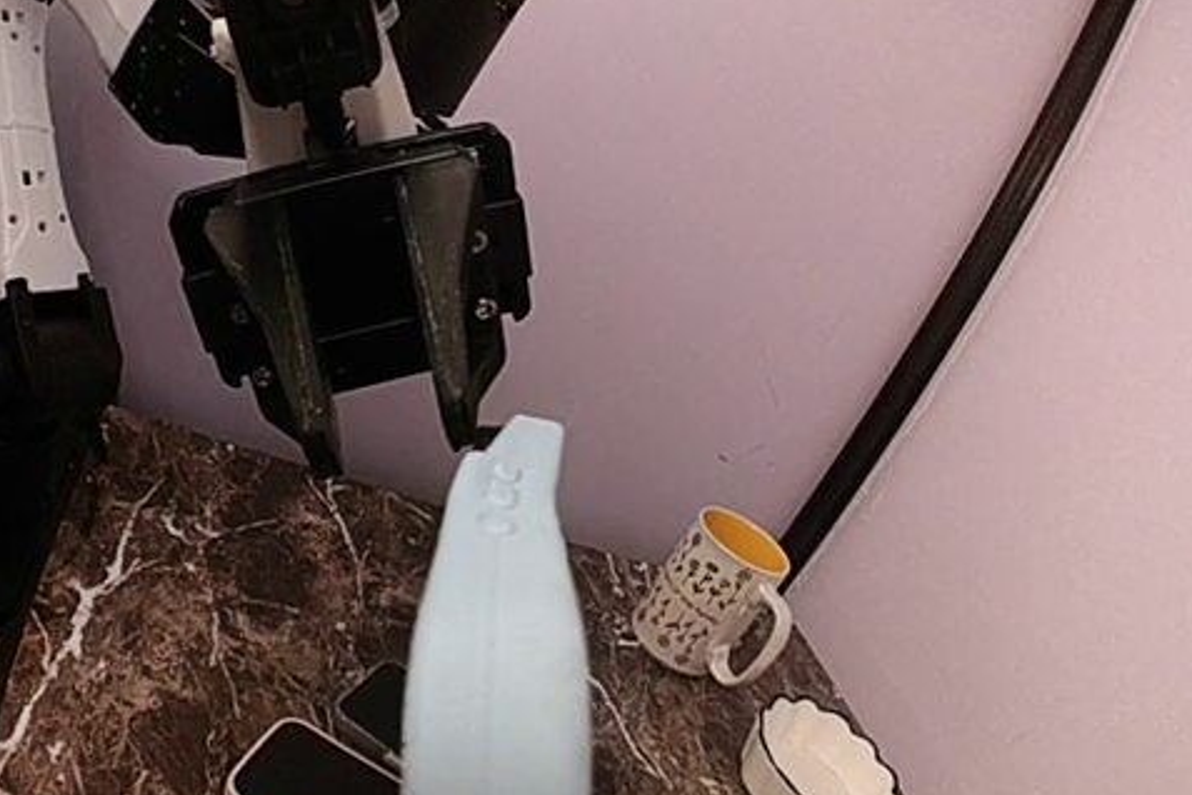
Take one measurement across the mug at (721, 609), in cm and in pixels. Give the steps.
True size ~ 13.5 cm
Edge pixels: (680, 671), (770, 536)
Size in pixels = sqrt((770 - 680)**2 + (671 - 536)**2) = 162 px
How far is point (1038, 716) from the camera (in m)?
0.598
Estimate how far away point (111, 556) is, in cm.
49.6
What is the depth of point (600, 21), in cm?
62.3
